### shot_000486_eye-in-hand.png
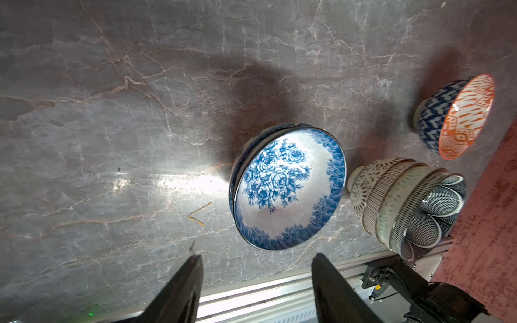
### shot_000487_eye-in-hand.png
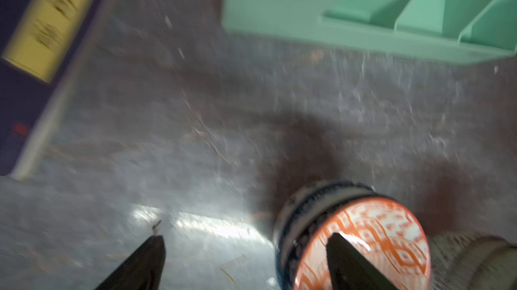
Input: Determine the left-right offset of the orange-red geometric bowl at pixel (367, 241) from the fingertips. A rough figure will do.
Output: 9 cm right
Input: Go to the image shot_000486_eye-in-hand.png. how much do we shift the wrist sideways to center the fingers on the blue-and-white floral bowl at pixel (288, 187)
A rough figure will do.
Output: 4 cm right
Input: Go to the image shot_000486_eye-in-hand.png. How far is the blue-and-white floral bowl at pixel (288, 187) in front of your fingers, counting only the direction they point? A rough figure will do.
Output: 12 cm
